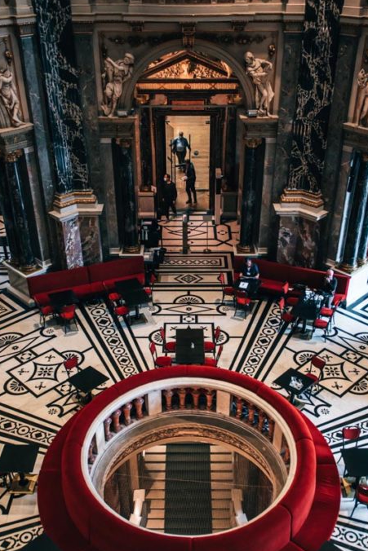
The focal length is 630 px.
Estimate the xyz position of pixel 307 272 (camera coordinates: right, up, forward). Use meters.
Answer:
(3.02, 0.06, 15.45)

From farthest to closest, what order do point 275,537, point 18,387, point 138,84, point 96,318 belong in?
point 138,84 > point 96,318 > point 18,387 > point 275,537

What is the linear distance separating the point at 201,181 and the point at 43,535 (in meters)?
17.3

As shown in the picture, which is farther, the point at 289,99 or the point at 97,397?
the point at 289,99

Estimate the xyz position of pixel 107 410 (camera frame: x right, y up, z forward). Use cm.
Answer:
(-134, -236, 1087)

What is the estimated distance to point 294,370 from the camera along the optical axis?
12.3 m

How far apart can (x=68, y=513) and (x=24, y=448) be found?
1430 mm

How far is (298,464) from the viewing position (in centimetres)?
975

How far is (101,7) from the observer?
46.2 ft

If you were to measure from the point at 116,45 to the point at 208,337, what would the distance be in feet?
22.8

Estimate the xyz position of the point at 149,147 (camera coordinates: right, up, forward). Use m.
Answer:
(-1.08, 4.02, 20.24)

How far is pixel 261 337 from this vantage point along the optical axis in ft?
46.5

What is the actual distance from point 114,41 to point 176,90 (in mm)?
4546

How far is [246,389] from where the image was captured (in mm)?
11360

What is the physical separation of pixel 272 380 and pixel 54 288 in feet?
19.5

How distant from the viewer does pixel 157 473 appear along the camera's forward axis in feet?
39.3

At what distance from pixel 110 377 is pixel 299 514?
5.08m

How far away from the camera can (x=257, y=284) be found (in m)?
15.3

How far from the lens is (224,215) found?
2015 centimetres

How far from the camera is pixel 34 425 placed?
11.6 meters

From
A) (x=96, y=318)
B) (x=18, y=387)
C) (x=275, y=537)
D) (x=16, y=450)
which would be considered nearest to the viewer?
(x=275, y=537)

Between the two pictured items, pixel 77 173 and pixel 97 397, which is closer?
pixel 97 397

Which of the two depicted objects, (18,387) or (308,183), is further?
(308,183)
